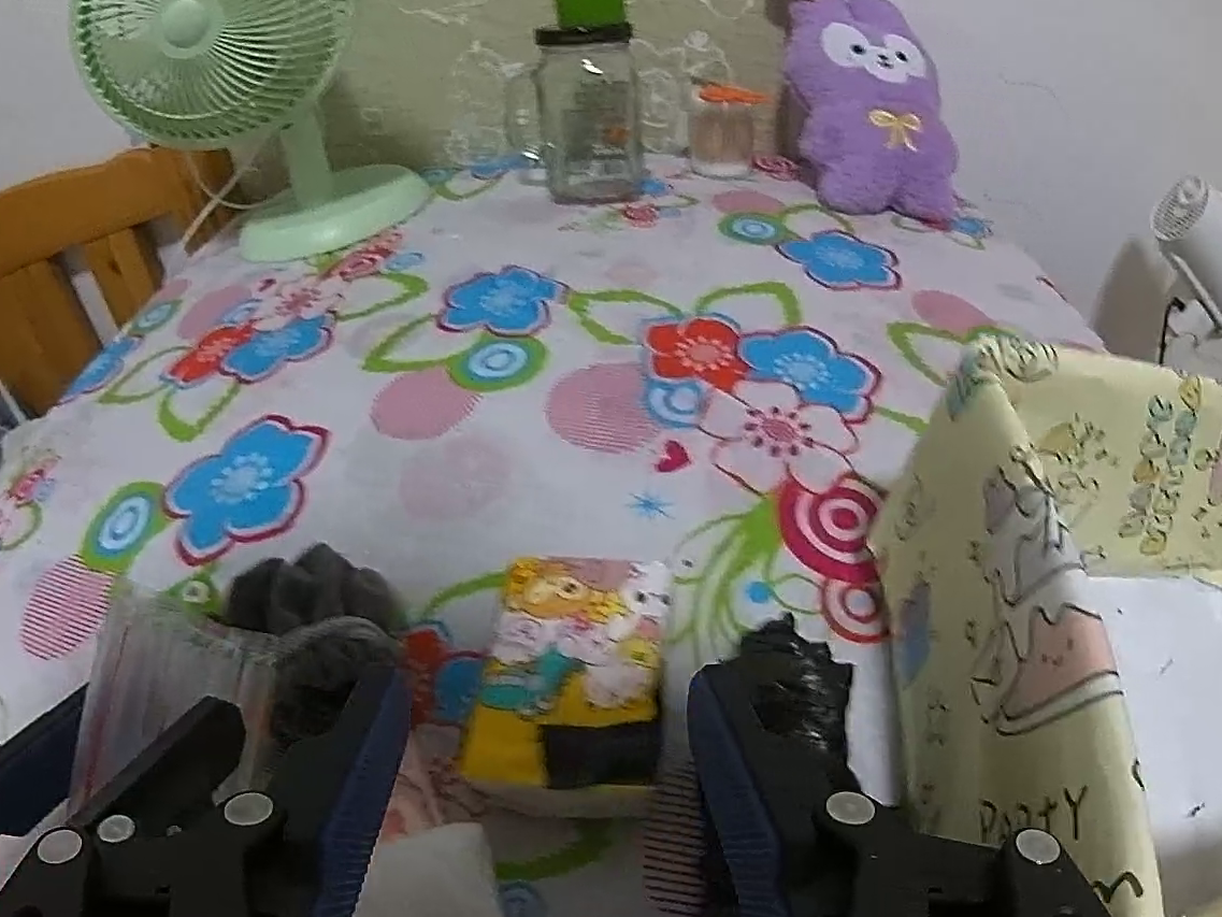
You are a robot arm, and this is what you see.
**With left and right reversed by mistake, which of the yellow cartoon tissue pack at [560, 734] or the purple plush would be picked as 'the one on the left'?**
The purple plush

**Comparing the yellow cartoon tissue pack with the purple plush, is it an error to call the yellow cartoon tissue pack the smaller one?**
No

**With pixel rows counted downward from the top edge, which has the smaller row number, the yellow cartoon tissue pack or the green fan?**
The green fan

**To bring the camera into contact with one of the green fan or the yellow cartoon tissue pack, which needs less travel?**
The yellow cartoon tissue pack

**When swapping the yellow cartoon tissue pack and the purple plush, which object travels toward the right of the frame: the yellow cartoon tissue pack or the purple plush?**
The yellow cartoon tissue pack

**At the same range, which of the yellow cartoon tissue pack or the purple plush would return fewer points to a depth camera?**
The yellow cartoon tissue pack

